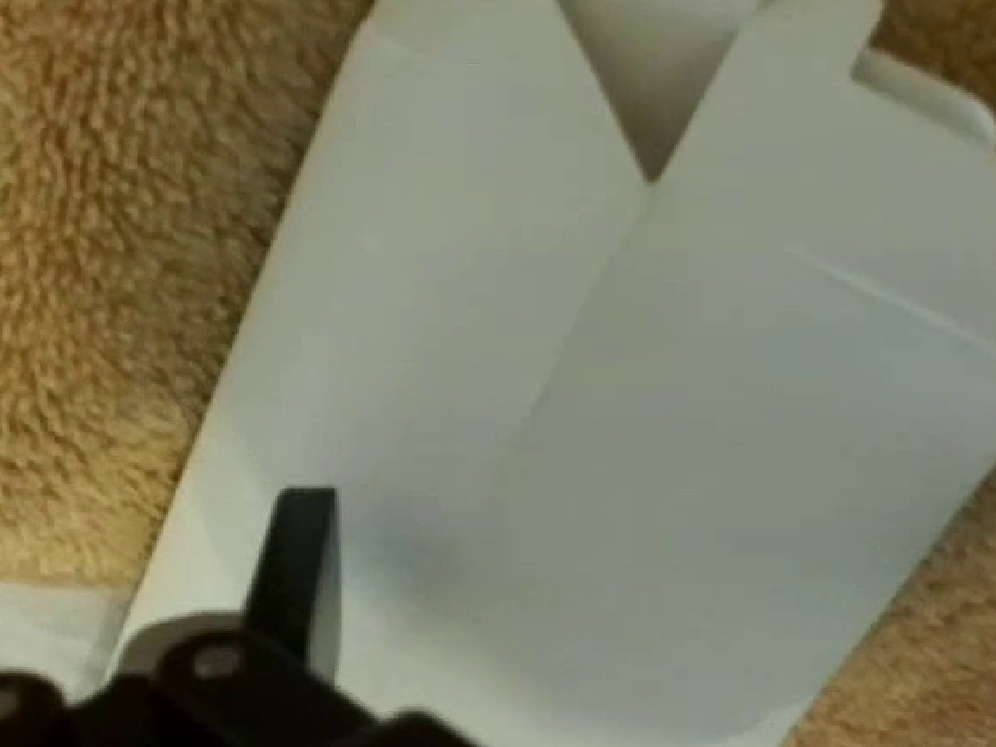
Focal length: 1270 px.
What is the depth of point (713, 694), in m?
0.16
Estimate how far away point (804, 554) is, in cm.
15.1
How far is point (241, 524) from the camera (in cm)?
17.4
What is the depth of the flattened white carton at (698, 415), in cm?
15.2
